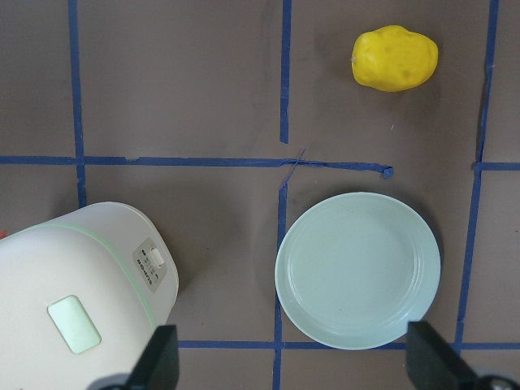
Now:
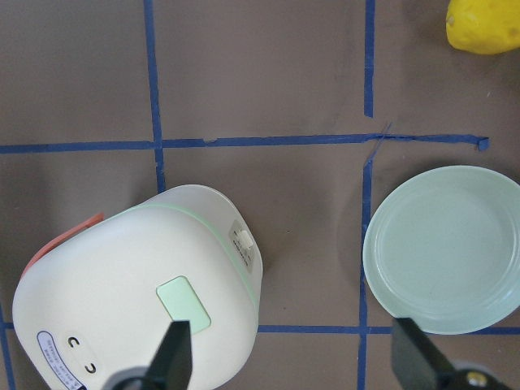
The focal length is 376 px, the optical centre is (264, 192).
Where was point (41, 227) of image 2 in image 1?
out of view
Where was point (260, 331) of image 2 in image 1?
[179, 346]
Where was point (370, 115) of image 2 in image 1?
[286, 142]
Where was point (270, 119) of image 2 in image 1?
[190, 140]
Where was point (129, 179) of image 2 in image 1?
[49, 193]
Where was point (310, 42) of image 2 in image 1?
[230, 71]
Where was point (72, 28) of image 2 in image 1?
out of view
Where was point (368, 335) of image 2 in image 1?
[283, 350]
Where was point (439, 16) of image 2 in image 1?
[349, 54]
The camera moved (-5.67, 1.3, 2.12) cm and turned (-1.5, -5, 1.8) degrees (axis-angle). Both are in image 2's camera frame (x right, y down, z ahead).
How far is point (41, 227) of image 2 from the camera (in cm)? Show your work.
In image 1: out of view, so can't triangulate
Depth by eye ≈ 47.7 cm
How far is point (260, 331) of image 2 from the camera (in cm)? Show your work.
In image 1: (179, 346)
Lens distortion: small
With the camera's turn undone = (179, 346) rotated by (1.5, 5, -1.8) degrees = (218, 334)
Parallax in x = 218 - 260 = -42 px
Pixels from centre = 218 - 264 = -46 px
Depth = (focal length · move right - pixels from centre · move ahead) / parallax = (376 · (-5.67) - (-46) · 2.12) / (-42) = (-2131.92 - (-97.52)) / (-42) = -2034.4 / (-42) = 48.4 cm
